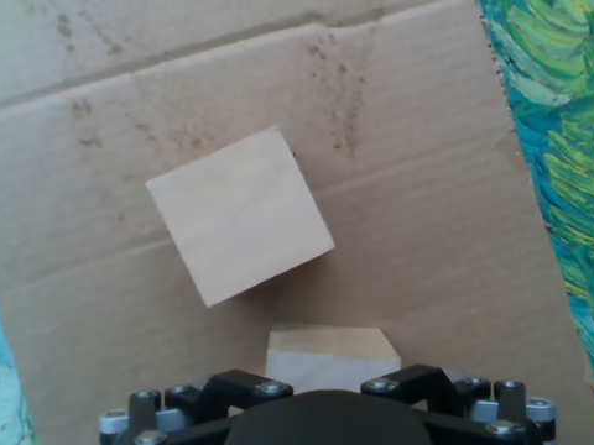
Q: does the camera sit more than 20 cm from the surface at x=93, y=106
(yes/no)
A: Yes.
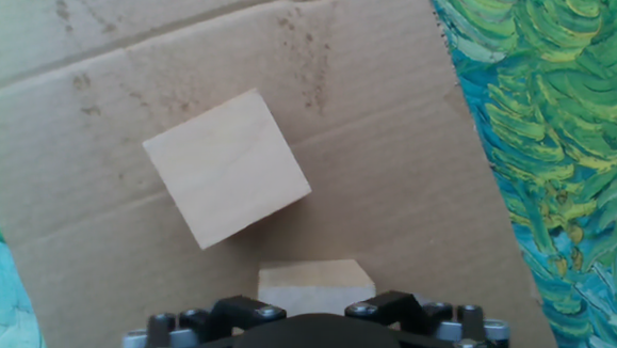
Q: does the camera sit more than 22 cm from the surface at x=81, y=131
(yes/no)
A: Yes.
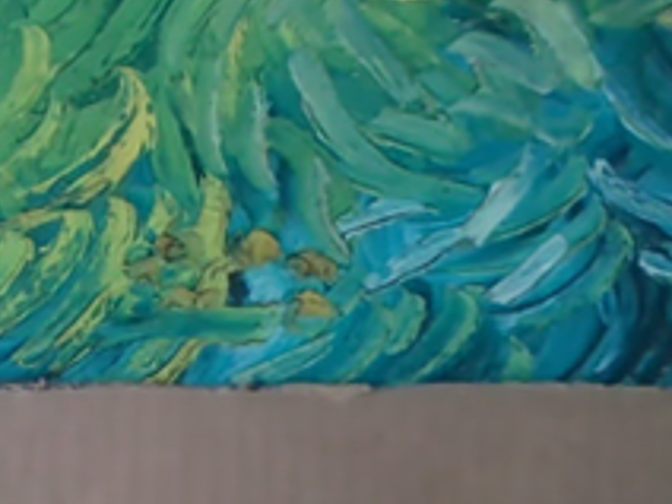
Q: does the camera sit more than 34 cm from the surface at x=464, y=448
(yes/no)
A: Yes.
